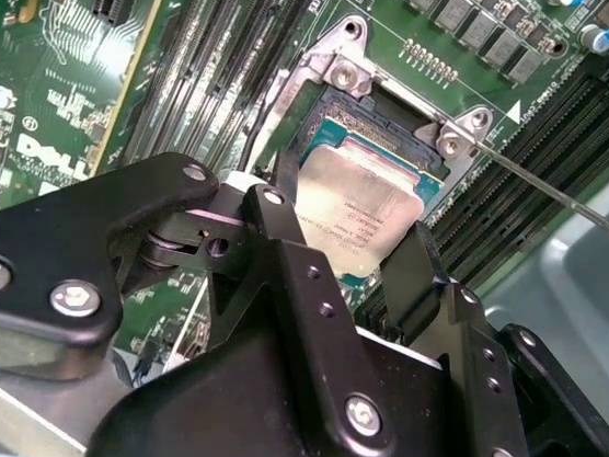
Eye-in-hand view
Query: Need the closer of point (375, 171) and point (566, 172) to the camera.
a) point (375, 171) b) point (566, 172)
Result: a
Query: Need the closer of point (42, 176) and point (502, 31) to the camera.
a) point (42, 176) b) point (502, 31)
Result: b
Query: Based on this photo, what's the distance between point (471, 350) and point (375, 171)?
a) 13.8 centimetres b) 3.2 centimetres c) 6.6 centimetres
Result: c
